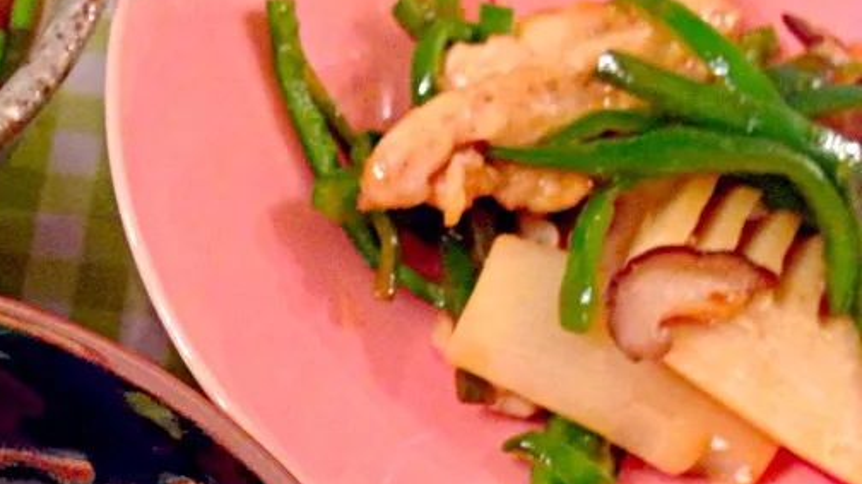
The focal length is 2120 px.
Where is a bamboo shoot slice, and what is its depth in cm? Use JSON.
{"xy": [589, 371], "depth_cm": 37.4}
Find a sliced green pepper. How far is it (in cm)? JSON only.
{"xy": [300, 88], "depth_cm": 39.2}
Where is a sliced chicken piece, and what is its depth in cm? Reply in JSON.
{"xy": [527, 101], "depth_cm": 38.6}
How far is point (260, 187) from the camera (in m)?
0.391
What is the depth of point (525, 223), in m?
0.394
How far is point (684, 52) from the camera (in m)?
0.389
